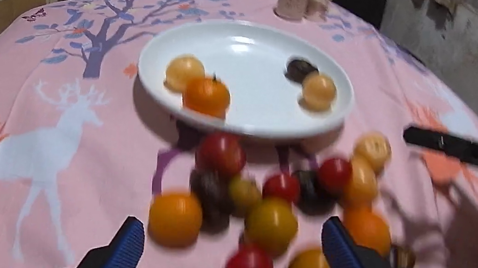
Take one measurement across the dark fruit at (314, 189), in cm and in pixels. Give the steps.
Physical span ≈ 3.7 cm
Edges: (311, 170), (318, 214)
Apparent span = sqrt((318 - 311)^2 + (214 - 170)^2) = 45 px
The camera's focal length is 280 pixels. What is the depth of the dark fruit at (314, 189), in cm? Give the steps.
Depth = focal length * physical span / apparent span = 280 * 3.7 / 45 = 23.0 cm
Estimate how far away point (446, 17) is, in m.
1.152
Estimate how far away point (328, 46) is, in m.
0.490
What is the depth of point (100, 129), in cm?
25.9
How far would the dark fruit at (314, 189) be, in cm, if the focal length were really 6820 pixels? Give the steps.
Depth = focal length * physical span / apparent span = 6820 * 3.7 / 45 = 560.8 cm
